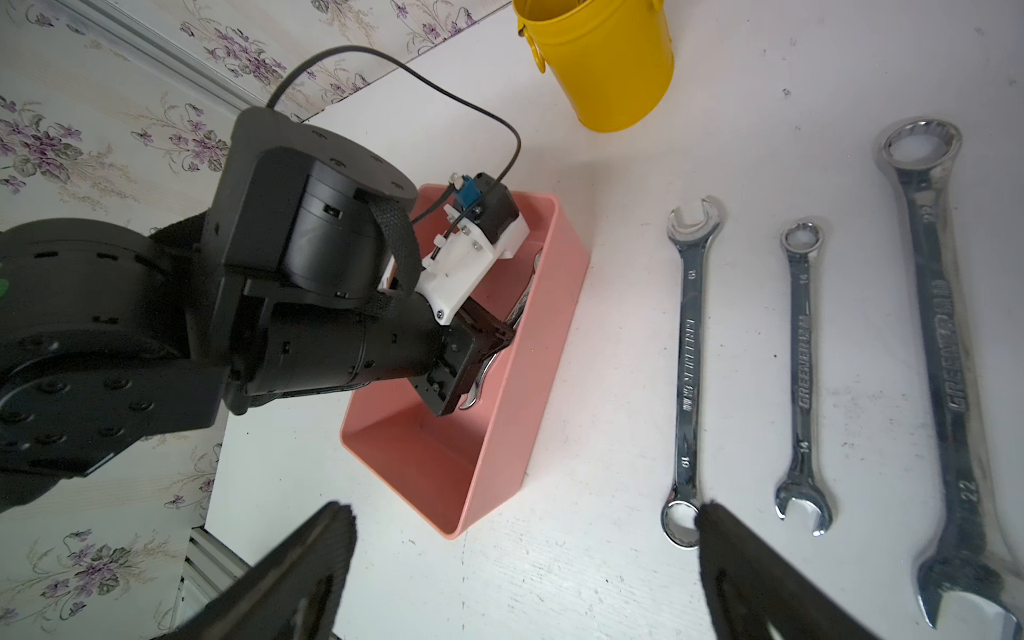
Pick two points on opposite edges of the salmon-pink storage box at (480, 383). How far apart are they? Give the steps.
Physical size ≈ 23.9 cm
Endpoints: (395, 491), (587, 251)
Size in pixels = √((587 - 395)² + (491 - 251)²) = 307 px
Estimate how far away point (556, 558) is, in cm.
28.5
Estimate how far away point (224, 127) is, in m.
0.690
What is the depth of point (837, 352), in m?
0.220
